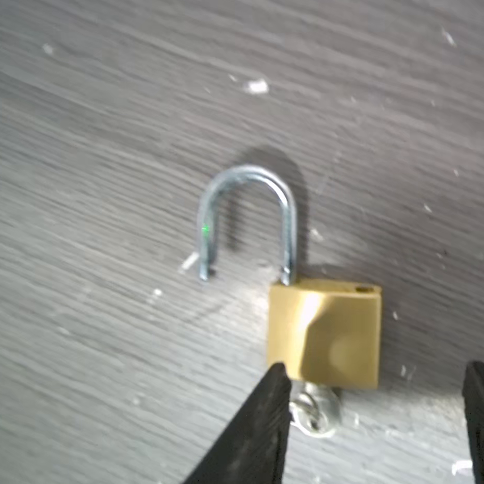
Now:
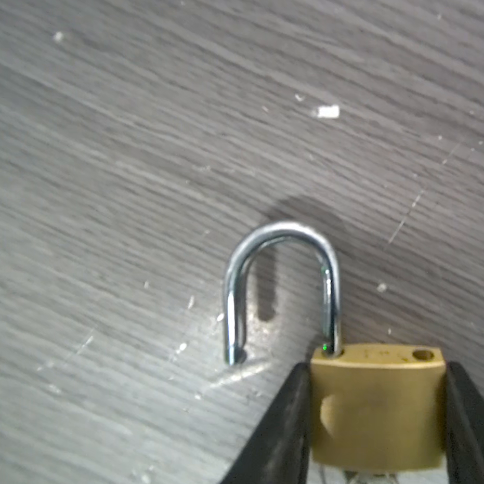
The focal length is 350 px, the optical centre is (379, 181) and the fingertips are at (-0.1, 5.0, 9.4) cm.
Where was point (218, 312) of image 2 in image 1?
[183, 261]
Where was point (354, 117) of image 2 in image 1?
[279, 89]
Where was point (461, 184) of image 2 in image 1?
[375, 138]
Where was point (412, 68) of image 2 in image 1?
[324, 43]
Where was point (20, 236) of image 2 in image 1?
[31, 210]
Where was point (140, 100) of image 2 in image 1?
[111, 93]
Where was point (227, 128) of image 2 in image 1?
[179, 109]
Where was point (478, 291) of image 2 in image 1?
[397, 232]
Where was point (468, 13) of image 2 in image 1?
out of view
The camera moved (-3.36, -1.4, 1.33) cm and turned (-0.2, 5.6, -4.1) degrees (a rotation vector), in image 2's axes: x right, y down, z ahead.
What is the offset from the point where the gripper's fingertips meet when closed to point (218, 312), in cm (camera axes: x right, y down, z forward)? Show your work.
Same point in image 1: (183, 261)
Lens distortion: small
Corrected for the turn = (183, 261) rotated by (0.2, -5.6, 4.1) degrees = (130, 248)
Parallax in x = 130 - 218 = -88 px
Pixels from centre = 130 - 379 = -249 px
Depth = (focal length × move right - pixels from centre × move ahead) / parallax = (350 × (-3.36) - (-249) × 1.33) / (-88) = (-1176 - (-331.17)) / (-88) = -844.83 / (-88) = 9.6 cm
Right of the camera ≈ -4.4 cm
Down from the camera ≈ 3.4 cm
Offset = (right, down, depth) - fingertips = (-4.4, 3.4, 9.6) - (-0.1, 5.0, 9.4) = (-4.3, -1.6, 0.2) cm
Between the fingers? maybe
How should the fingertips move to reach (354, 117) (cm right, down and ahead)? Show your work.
Same point in image 1: (279, 89)
Lens distortion: small
Corrected for the turn = (279, 89) rotated by (0.2, -5.6, 4.1) degrees = (248, 76)
Parallax in x = 248 - 354 = -106 px
Pixels from centre = 248 - 379 = -131 px
Depth = (focal length × move right - pixels from centre × move ahead) / parallax = (350 × (-3.36) - (-131) × 1.33) / (-106) = (-1176 - (-174.23)) / (-106) = -1001.77 / (-106) = 9.5 cm
Right of the camera = (x - centre x) × depth / focal length = (354 - 379) × 9.5 / 350 = -0.7 cm
Down from the camera = (y - centre y) × depth / focal length = (117 - 181) × 9.5 / 350 = -1.7 cm
Offset = (right, down, depth) - fingertips = (-0.7, -1.7, 9.5) - (-0.1, 5.0, 9.4) = (-0.6, -6.7, 0.1) cm
Between the fingers? no
